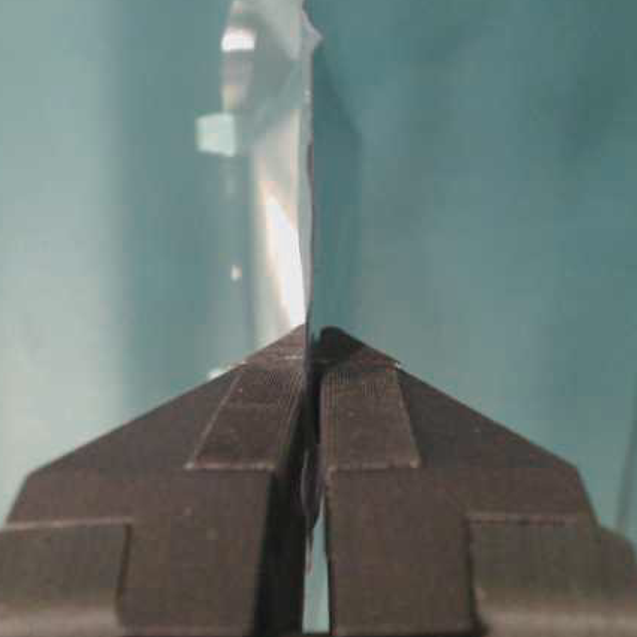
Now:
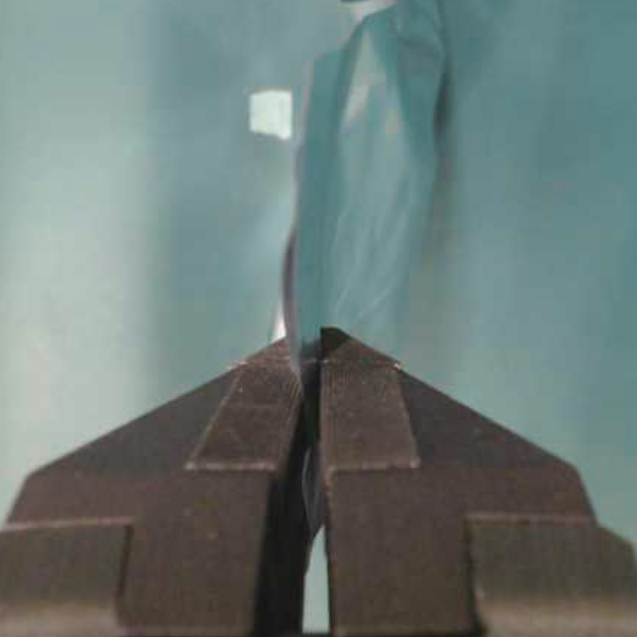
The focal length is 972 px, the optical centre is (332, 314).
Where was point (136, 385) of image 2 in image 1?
[109, 390]
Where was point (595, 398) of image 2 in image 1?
[538, 391]
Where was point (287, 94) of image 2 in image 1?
[230, 116]
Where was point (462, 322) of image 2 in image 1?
[407, 321]
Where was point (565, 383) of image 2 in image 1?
[508, 377]
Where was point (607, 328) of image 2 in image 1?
[542, 322]
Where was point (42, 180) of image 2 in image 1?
[16, 201]
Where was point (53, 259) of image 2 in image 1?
[28, 274]
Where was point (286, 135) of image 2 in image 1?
[233, 152]
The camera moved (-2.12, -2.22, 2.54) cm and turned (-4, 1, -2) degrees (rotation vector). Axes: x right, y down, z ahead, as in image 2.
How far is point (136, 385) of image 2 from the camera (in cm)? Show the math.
Same point in image 1: (109, 390)
Lens distortion: small
Corrected for the turn = (109, 390) rotated by (4, -1, 2) degrees = (90, 314)
Disparity in y = 314 - 385 = -71 px
Pixels from centre = 314 - 314 = 0 px
Depth = (focal length · move down - pixels from centre · move ahead) / disparity = (972 · (-2.22) - 0 · 2.54) / (-71) = (-2157.84 - 0) / (-71) = -2157.84 / (-71) = 30.4 cm
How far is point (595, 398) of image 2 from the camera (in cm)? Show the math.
Same point in image 1: (538, 391)
Lens distortion: small
Corrected for the turn = (538, 391) rotated by (4, -1, 2) degrees = (518, 330)
Disparity in x = 518 - 595 = -77 px
Pixels from centre = 518 - 332 = 186 px
Depth = (focal length · move right - pixels from centre · move ahead) / disparity = (972 · (-2.12) - 186 · 2.54) / (-77) = (-2060.64 - 472.44) / (-77) = -2533.08 / (-77) = 32.9 cm
